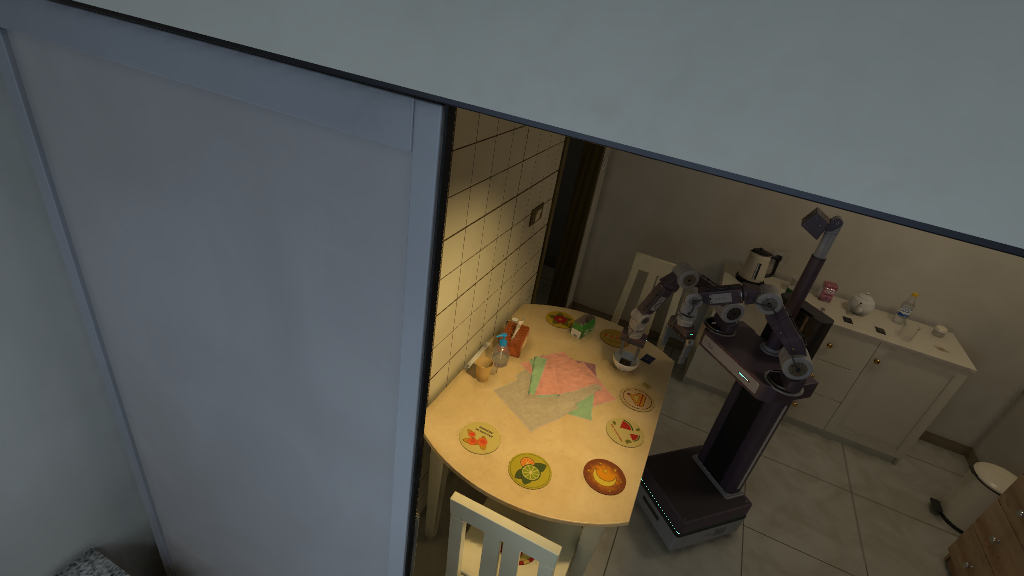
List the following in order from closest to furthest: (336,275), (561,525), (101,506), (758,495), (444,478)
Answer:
1. (336,275)
2. (101,506)
3. (561,525)
4. (444,478)
5. (758,495)

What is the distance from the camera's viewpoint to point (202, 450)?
111.4 centimetres

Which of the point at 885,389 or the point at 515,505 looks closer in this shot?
the point at 515,505

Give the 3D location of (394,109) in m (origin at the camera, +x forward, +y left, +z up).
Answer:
(0.546, 0.128, 0.195)

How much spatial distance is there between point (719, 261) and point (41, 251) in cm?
353.5

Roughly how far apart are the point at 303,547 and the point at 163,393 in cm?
45.2

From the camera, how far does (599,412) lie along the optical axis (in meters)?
2.113

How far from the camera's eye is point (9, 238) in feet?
3.296

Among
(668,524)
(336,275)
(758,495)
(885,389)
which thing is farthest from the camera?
(885,389)

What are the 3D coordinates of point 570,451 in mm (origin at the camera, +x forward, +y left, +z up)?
(1903, -222, -621)

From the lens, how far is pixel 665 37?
29.9 centimetres

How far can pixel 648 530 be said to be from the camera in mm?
2525

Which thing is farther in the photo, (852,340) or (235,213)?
(852,340)

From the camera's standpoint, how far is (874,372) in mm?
3033

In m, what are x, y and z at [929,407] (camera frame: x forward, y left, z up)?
(2.980, -2.485, -0.711)

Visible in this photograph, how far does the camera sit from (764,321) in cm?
318.4

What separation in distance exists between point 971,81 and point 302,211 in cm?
67.1

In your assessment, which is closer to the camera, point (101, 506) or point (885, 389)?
point (101, 506)

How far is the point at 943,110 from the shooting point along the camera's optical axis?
26.1 cm

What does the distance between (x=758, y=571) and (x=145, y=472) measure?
2.585m

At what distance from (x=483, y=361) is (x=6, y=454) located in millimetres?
1459

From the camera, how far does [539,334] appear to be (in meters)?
2.537

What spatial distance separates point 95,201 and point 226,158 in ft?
1.263
